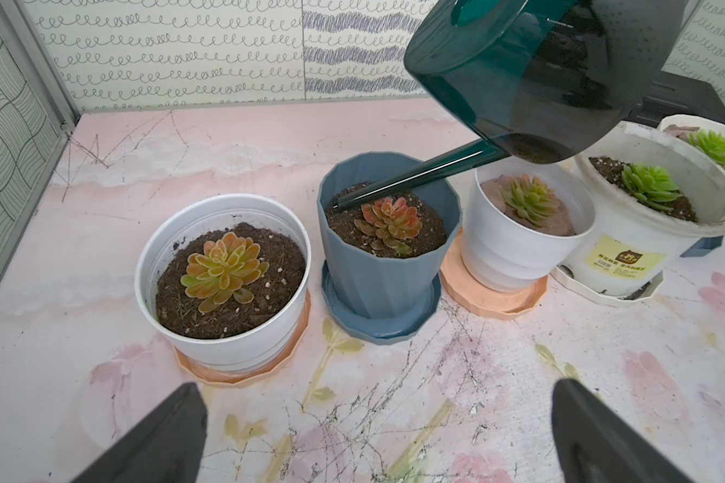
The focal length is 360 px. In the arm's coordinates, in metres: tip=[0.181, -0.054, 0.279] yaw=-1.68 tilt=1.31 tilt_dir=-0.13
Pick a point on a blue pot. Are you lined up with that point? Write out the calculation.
Blue pot: at (390, 273)
Going straight down, the gripper lands: below the picture
Offset right in the picture ≈ 0.021 m
Offset up in the picture ≈ 0.148 m
Picture right, in the arm's axes = (cos(yaw), sin(yaw)) = (cos(-1.68), sin(-1.68)) = (-0.109, -0.994)
Picture up, in the arm's axes = (-sin(yaw), cos(yaw)) = (0.994, -0.109)
Move = offset right × picture right + offset up × picture up = 0.021 × (-0.109, -0.994) + 0.148 × (0.994, -0.109) = (0.145, -0.037) m
New position = tip + move = (0.181, -0.054) + (0.145, -0.037) = (0.326, -0.091) m
Distance to move = √(0.145² + (-0.037)²) = 0.150 m
Lined up (within 0.02 m)? 0.150 ≥ 0.02, so no
